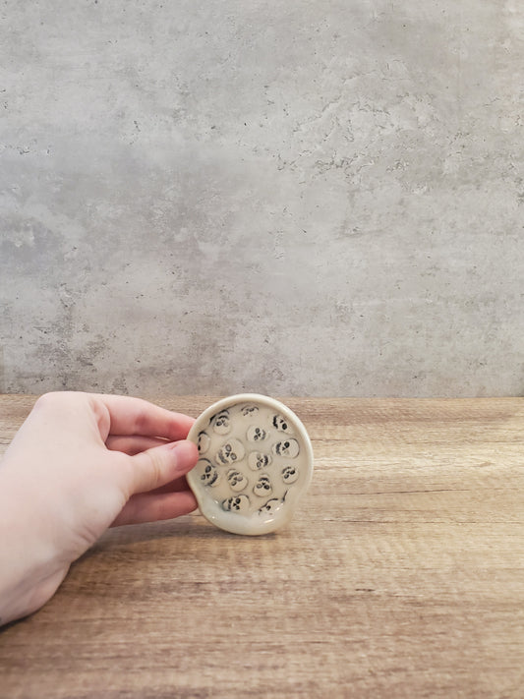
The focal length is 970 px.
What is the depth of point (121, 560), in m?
0.616
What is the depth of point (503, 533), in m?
0.673
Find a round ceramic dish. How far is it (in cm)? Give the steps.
Location: (250, 463)
Edges: (248, 533), (252, 393)
Span in the image = sqrt((252 - 248)**2 + (533 - 393)**2) = 140 px
Actual span ~ 9.3 cm
Depth = focal length * actual span / span in the image = 970 * 9.3 / 140 = 64.4 cm
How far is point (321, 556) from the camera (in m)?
0.628
